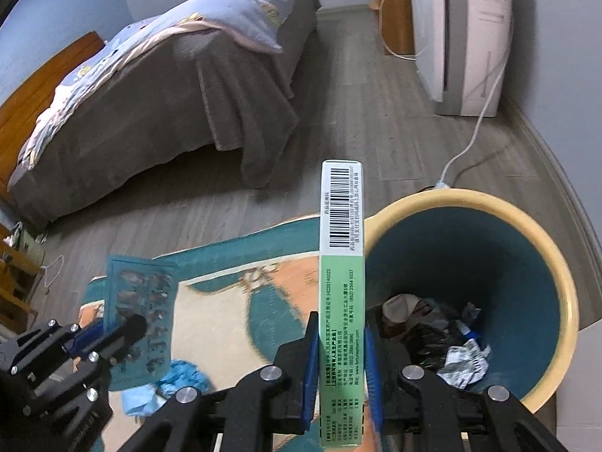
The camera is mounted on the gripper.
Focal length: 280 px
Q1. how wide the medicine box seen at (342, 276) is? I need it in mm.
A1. Looks like 18 mm.

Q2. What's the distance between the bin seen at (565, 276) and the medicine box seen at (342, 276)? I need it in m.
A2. Roughly 0.269 m in a straight line.

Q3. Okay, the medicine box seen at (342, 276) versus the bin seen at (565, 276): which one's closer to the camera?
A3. The medicine box is nearer.

